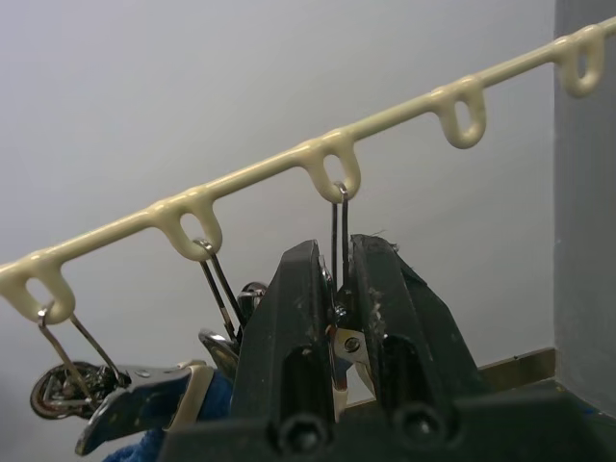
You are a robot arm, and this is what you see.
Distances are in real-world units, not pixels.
the point at (81, 170) → the point at (468, 368) length = 0.83 m
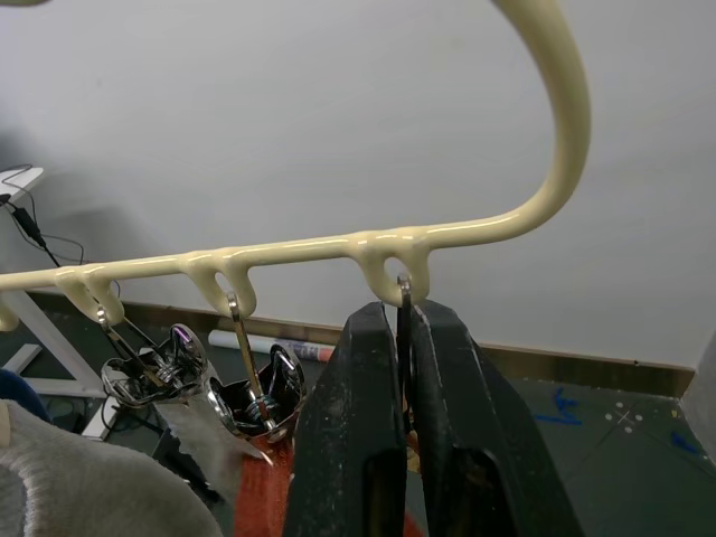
the point at (587, 139) → the point at (660, 408) length = 1.15 m
